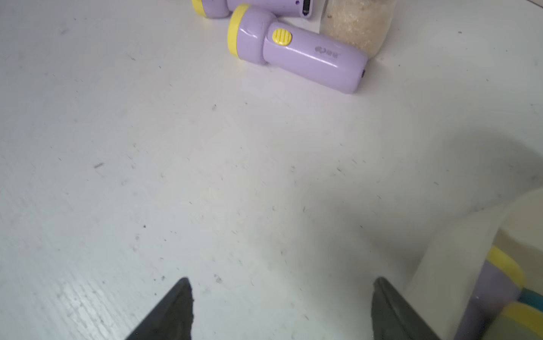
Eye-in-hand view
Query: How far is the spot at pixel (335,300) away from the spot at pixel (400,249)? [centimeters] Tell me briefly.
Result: Between the spot at pixel (335,300) and the spot at pixel (400,249), the distance is 6.1 centimeters.
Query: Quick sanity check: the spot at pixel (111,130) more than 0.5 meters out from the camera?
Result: No
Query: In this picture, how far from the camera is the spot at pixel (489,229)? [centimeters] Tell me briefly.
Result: The estimated depth of the spot at pixel (489,229) from the camera is 12.3 centimeters.
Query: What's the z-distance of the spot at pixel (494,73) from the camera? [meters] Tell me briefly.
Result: The spot at pixel (494,73) is at a depth of 0.232 meters.
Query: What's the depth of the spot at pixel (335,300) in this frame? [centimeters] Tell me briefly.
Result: From where the picture was taken, the spot at pixel (335,300) is about 18.8 centimeters away.
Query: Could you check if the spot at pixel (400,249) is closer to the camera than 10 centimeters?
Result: No
